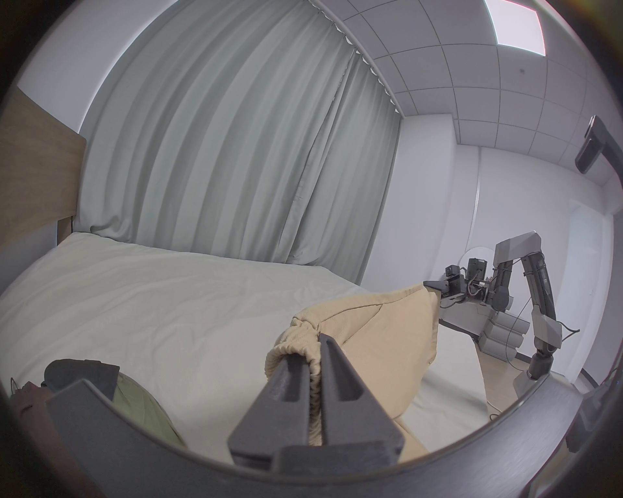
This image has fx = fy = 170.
<question>Please tell me the depth of the spot at pixel <417, 266> as seen from the camera. No need to be exact.</question>
<answer>6 ft</answer>
<question>Please tell me the depth of the spot at pixel <329, 197> as seen from the camera. No need to be exact.</question>
<answer>5 ft</answer>
<question>Please tell me the depth of the spot at pixel <361, 247> as seen from the camera. No need to be exact.</question>
<answer>7 ft</answer>
<question>Please tell me the depth of the spot at pixel <336, 145> as seen from the camera. No need to be exact.</question>
<answer>5 ft</answer>
<question>Please tell me the depth of the spot at pixel <381, 188> as seen from the camera. No need to be exact.</question>
<answer>7 ft</answer>
<question>Please tell me the depth of the spot at pixel <341, 233> as seen from the camera. No need to be exact.</question>
<answer>6 ft</answer>
